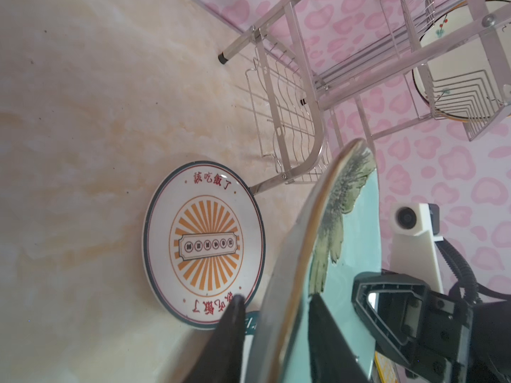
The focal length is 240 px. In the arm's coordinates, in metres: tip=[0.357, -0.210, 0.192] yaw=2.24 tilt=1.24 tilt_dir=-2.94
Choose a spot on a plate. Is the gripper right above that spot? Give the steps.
Plate: at (204, 234)
Going straight down, the gripper lands at: (86, 319)
Error right in the image ≈ 0.094 m
Error up in the image ≈ 0.084 m
Image right, in the arm's axes = (cos(yaw), sin(yaw)) = (cos(2.24), sin(2.24)) = (-0.620, 0.784)
Image up, in the arm's axes = (-sin(yaw), cos(yaw)) = (-0.784, -0.620)
Move = error right · image right + error up · image up = 0.094 · (-0.620, 0.784) + 0.084 · (-0.784, -0.620) = (-0.124, 0.022) m
New position = tip + move = (0.357, -0.210) + (-0.124, 0.022) = (0.233, -0.188) m
Distance to move = √((-0.124)² + 0.022²) = 0.126 m
Lined up (within 0.02 m)? 0.126 ≥ 0.02, so no
